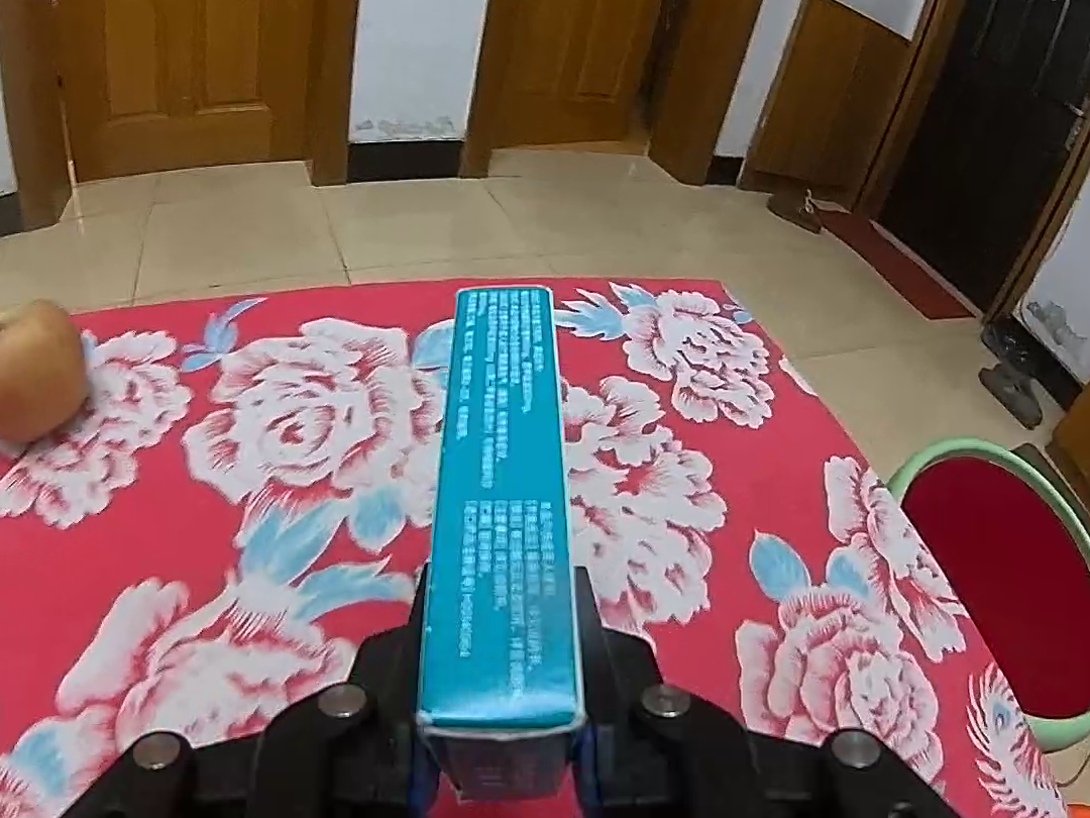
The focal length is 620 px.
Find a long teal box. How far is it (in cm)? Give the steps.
Location: (502, 503)
Endpoints: (432, 542), (568, 542)
Apparent size = 568 - 432 = 136 px
Real size ≈ 1.9 cm
Depth = focal length * real size / apparent size = 620 * 1.9 / 136 = 8.7 cm
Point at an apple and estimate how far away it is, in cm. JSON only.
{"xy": [23, 383], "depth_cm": 21.3}
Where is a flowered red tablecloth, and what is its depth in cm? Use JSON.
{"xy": [137, 564], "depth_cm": 21.3}
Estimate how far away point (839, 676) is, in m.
0.229
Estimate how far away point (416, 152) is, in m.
1.706
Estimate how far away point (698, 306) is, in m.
0.424
